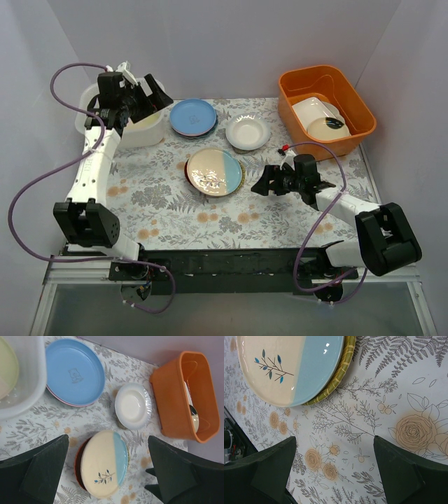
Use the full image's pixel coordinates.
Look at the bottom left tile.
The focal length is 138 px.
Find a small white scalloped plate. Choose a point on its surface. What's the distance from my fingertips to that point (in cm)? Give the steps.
Where the fingertips would meet: at (107, 438), depth ≈ 14.9 cm
Small white scalloped plate: at (133, 406), depth ≈ 55.7 cm
Ahead = object depth - fingertip depth = 55.7 - 14.9 = 40.8 cm
Right of the fingertips ≈ 9.8 cm
Down from the fingertips ≈ -7.9 cm
Distance = sqrt(ahead^2 + right^2 + down^2) = sqrt(40.8^2 + 9.8^2 + (-7.9)^2) = 42.7 cm
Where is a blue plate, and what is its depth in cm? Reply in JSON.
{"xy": [75, 371], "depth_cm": 42.5}
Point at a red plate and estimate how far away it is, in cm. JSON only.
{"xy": [79, 465], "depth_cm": 37.3}
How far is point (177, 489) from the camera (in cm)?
8.5
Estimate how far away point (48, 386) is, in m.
0.36
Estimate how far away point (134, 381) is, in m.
0.60
